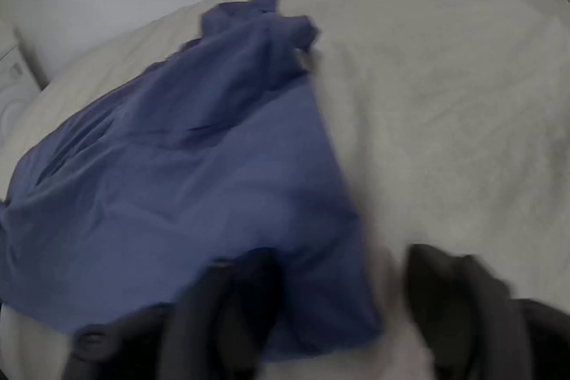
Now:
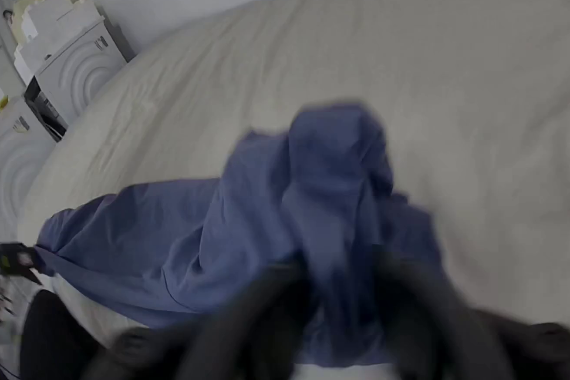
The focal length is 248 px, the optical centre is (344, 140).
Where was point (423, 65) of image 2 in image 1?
[371, 78]
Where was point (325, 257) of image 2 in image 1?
moved
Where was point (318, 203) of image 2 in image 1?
moved
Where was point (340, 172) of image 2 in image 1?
moved
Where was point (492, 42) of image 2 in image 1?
[458, 42]
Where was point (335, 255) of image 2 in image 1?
moved
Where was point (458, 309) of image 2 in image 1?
on the gripper
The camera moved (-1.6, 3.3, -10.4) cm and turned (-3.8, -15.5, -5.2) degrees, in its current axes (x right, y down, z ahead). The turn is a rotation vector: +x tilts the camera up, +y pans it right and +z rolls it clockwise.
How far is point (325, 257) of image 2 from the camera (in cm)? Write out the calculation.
In image 1: it moved, so can't triangulate
Depth ≈ 9.2 cm
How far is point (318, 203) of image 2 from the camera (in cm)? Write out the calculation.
In image 1: it moved, so can't triangulate
Depth ≈ 11.0 cm
